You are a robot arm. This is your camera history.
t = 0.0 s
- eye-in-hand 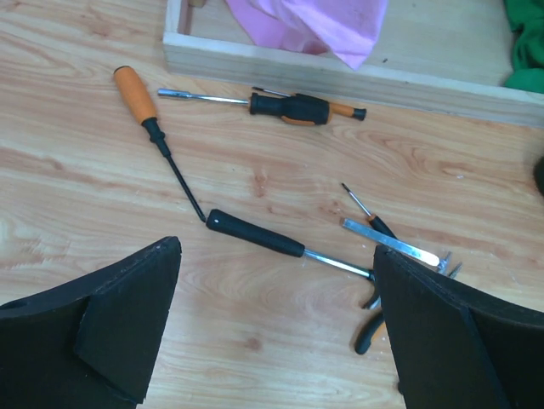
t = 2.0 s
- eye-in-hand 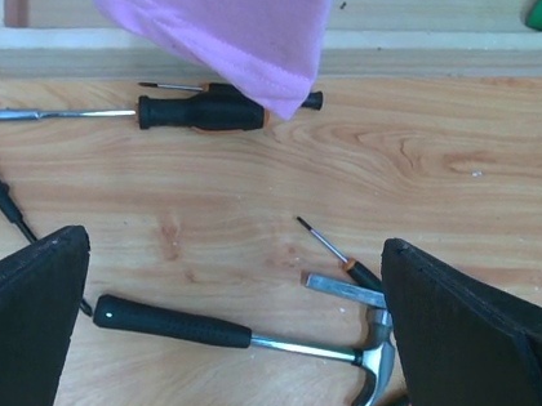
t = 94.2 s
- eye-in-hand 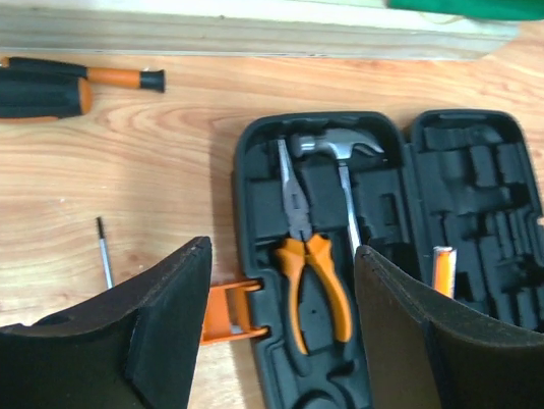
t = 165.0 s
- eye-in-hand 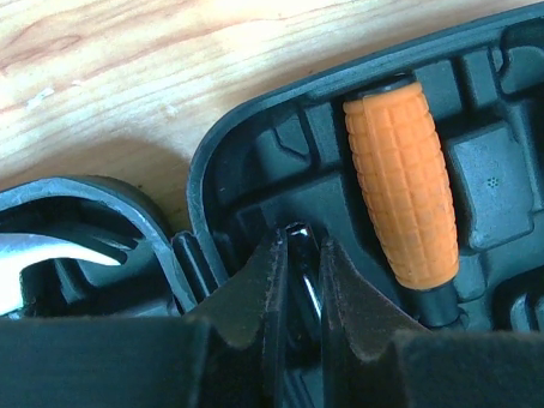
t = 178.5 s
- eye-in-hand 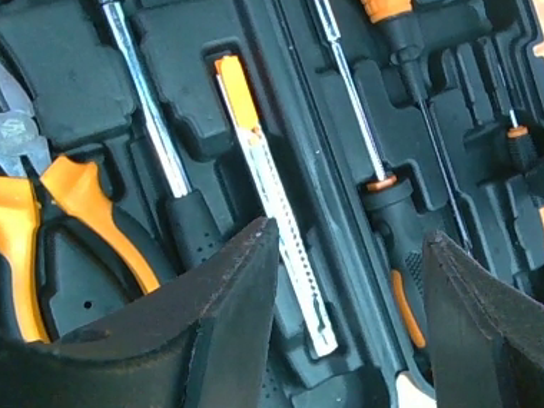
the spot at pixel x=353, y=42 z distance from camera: 25 cm
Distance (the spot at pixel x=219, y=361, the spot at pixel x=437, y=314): 5 cm
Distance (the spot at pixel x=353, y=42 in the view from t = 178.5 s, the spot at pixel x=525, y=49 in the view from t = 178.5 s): 10 cm
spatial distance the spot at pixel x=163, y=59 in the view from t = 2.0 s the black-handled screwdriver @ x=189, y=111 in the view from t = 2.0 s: 4 cm
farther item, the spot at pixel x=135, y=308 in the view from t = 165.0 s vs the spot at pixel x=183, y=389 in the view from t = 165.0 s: the spot at pixel x=135, y=308 in the view from t = 165.0 s
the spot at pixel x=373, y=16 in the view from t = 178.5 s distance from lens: 25 cm
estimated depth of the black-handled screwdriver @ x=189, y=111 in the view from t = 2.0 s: 35 cm
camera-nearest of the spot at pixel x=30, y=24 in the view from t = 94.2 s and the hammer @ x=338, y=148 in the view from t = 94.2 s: the spot at pixel x=30, y=24 in the view from t = 94.2 s
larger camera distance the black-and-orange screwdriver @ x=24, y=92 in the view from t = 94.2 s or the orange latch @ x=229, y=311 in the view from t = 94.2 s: the orange latch
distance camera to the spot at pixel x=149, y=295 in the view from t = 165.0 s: 14 cm
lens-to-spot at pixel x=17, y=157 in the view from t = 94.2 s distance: 24 cm
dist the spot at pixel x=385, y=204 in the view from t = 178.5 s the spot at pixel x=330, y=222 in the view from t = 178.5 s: 3 cm
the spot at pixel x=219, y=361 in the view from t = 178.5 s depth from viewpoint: 9 cm
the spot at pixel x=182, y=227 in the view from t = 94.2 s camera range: 27 cm
